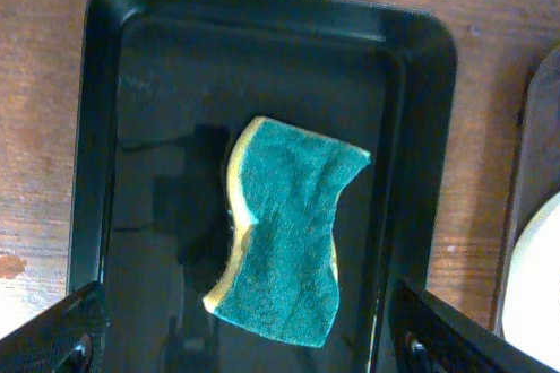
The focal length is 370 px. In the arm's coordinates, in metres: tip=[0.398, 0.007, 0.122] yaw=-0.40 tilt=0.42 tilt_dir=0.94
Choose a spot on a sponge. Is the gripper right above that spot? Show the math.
Sponge: pixel (274, 295)
Going straight down, the gripper lands at: (228, 219)
Gap right in the image ≈ 0.024 m
Gap up in the image ≈ -0.038 m
Image right, in the arm's axes = (cos(yaw), sin(yaw)) = (cos(-0.40), sin(-0.40)) = (0.921, -0.389)
Image up, in the arm's axes = (-sin(yaw), cos(yaw)) = (0.389, 0.921)
Move = gap right × image right + gap up × image up = 0.024 × (0.921, -0.389) + (-0.038) × (0.389, 0.921) = (0.007, -0.044) m
Goal = tip + move = (0.398, 0.007) + (0.007, -0.044) = (0.405, -0.037) m
Length of the move = √(0.007² + (-0.044)²) = 0.045 m
Lined up (within 0.02 m)? 0.045 ≥ 0.02, so no
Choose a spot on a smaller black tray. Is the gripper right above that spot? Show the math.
Smaller black tray: pixel (210, 52)
Going straight down, the gripper lands at: (228, 219)
Gap right in the image ≈ -0.011 m
Gap up in the image ≈ 0.097 m
Image right, in the arm's axes = (cos(yaw), sin(yaw)) = (cos(-0.40), sin(-0.40)) = (0.921, -0.389)
Image up, in the arm's axes = (-sin(yaw), cos(yaw)) = (0.389, 0.921)
Move = gap right × image right + gap up × image up = -0.011 × (0.921, -0.389) + 0.097 × (0.389, 0.921) = (0.028, 0.094) m
Goal = tip + move = (0.398, 0.007) + (0.028, 0.094) = (0.426, 0.101) m
Length of the move = √(0.028² + 0.094²) = 0.098 m
Lined up (within 0.02 m)? 0.098 ≥ 0.02, so no
